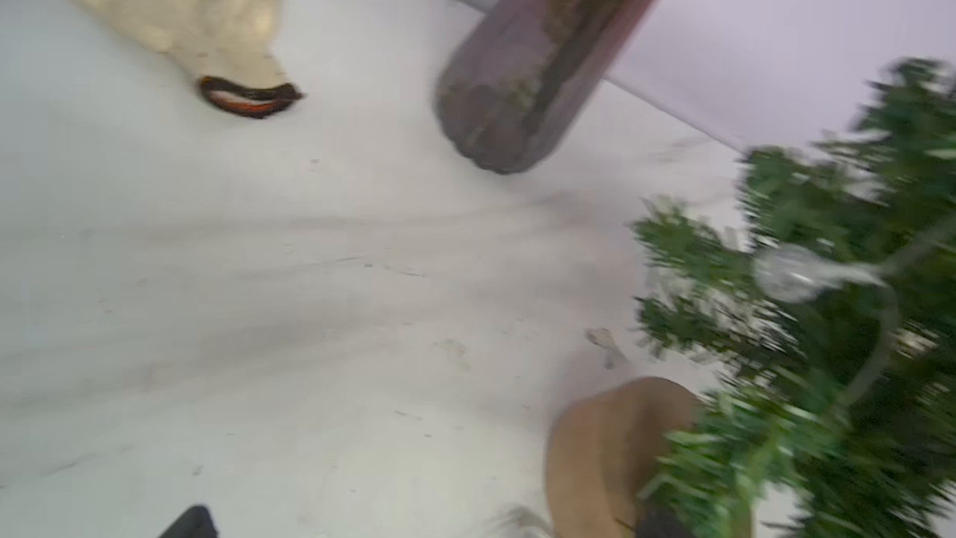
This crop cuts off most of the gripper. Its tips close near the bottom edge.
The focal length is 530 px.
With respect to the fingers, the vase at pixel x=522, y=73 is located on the right.
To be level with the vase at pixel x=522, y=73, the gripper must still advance 0.283m.
